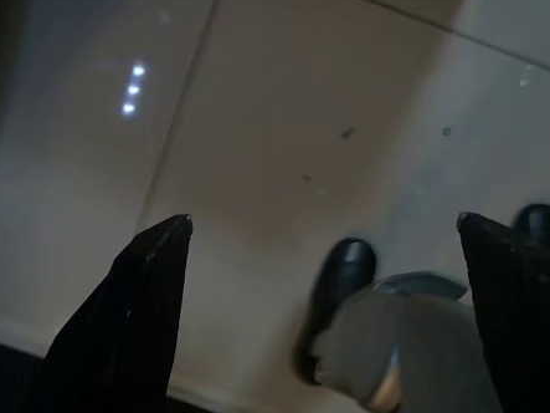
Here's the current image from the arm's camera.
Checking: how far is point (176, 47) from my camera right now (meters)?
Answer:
0.640 m
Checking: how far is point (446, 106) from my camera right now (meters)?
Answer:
0.644 m
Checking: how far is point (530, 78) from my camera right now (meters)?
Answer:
0.641 m
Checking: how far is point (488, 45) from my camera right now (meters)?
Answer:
0.633 m
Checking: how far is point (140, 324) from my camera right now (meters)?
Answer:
0.082 m
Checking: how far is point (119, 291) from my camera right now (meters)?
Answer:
0.083 m
